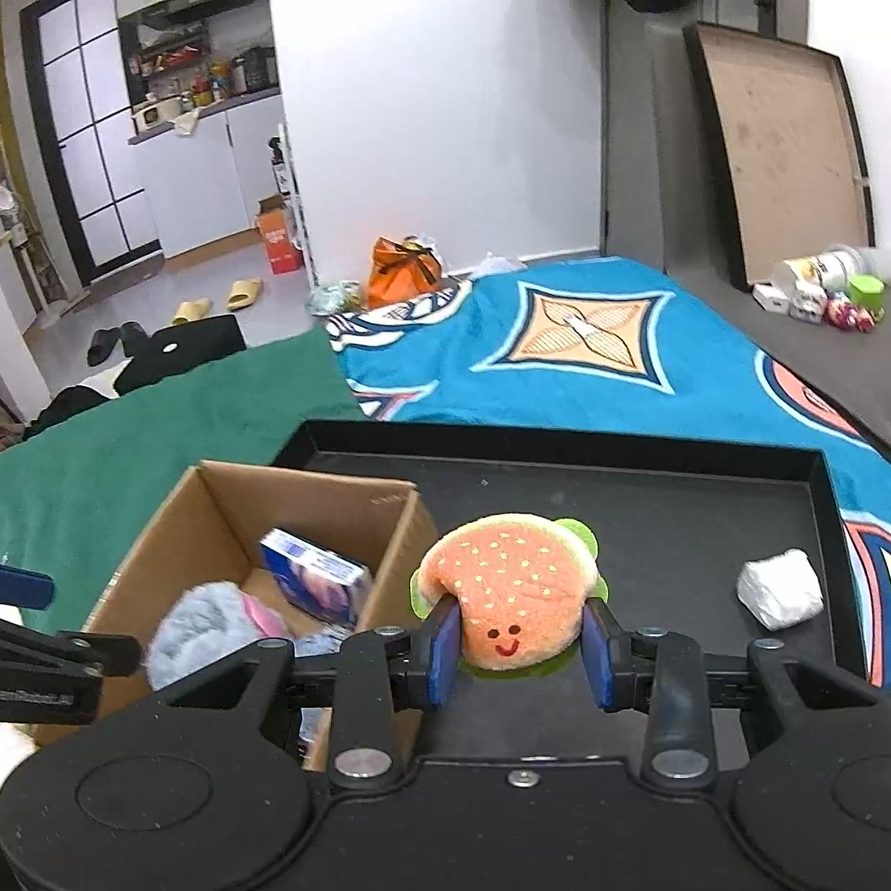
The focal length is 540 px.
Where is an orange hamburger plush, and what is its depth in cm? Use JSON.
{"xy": [521, 576], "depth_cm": 13.5}
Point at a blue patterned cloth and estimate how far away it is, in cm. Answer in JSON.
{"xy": [602, 345], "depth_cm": 52.9}
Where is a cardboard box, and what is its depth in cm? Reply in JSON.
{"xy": [284, 256], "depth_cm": 185.9}
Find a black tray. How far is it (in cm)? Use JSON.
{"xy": [679, 511], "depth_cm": 36.1}
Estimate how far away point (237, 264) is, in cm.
206.6
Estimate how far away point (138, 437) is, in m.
0.482
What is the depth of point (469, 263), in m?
1.576
